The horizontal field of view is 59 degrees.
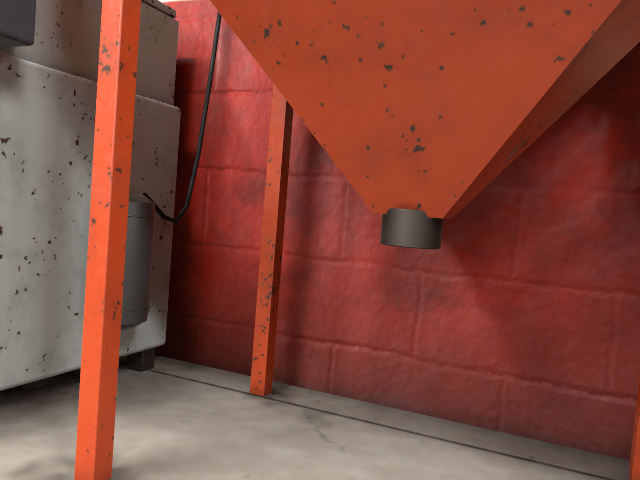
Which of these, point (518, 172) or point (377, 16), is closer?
point (377, 16)

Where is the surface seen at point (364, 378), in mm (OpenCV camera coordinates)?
(106, 330, 1361)

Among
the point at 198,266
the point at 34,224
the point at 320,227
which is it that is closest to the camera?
the point at 34,224

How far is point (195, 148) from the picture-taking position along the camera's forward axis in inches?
60.96

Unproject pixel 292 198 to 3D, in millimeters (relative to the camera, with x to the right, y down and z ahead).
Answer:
(-69, -104, 1431)

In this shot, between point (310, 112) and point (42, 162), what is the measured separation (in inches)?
22.12

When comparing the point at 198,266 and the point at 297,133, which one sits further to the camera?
the point at 198,266

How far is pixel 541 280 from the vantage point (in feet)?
3.926

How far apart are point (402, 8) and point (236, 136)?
2.634 ft

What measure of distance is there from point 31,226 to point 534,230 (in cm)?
100.9

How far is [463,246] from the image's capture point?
4.137ft

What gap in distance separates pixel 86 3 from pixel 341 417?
1.034 metres

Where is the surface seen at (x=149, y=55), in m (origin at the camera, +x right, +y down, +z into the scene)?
(-0.412, -0.446, 1.379)

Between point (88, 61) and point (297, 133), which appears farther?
point (297, 133)

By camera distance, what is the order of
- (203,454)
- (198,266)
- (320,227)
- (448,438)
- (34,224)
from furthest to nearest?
(198,266)
(320,227)
(448,438)
(34,224)
(203,454)

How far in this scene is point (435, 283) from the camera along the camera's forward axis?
128.8cm

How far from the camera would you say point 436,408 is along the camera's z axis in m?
1.292

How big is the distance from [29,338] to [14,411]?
0.157 m

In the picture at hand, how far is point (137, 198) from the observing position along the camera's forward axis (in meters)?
1.230

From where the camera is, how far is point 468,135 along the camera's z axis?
80.7 centimetres

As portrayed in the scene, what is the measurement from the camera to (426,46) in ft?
2.539

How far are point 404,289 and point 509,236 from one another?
0.262 meters

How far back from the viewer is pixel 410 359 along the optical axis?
1314 mm
